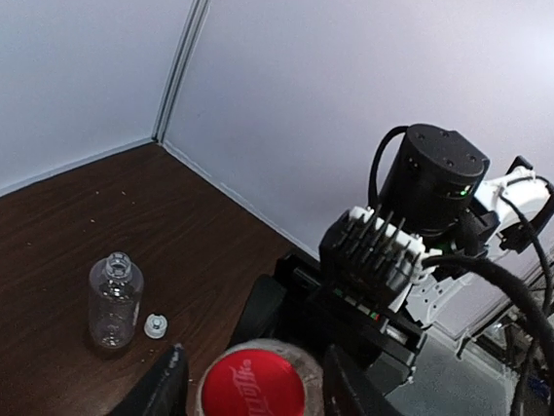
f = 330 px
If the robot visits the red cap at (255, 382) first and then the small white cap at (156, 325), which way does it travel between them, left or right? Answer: Left
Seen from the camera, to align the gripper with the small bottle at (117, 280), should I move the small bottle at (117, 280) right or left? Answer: Right
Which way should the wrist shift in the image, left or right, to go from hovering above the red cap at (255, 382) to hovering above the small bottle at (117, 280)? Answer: Left
